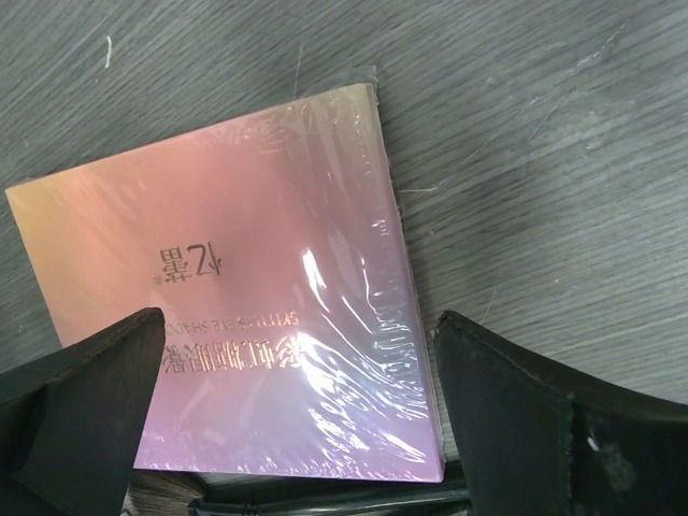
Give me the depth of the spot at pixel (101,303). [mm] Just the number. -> 200
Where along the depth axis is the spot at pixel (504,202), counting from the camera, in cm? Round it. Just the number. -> 16
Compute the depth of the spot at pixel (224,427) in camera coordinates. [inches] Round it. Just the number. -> 8
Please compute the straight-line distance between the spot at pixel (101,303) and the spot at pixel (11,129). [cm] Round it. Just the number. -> 9
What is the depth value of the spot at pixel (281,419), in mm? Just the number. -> 190
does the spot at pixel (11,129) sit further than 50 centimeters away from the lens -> No.
